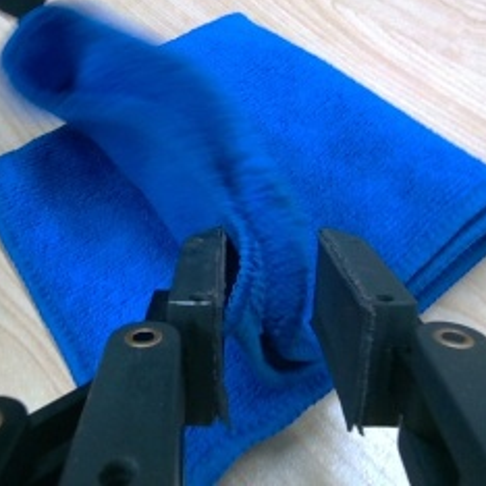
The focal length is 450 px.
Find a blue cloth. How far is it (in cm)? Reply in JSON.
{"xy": [221, 131], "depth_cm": 13.0}
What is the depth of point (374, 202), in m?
0.146
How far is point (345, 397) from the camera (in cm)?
8.0
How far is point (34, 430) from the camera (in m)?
0.060
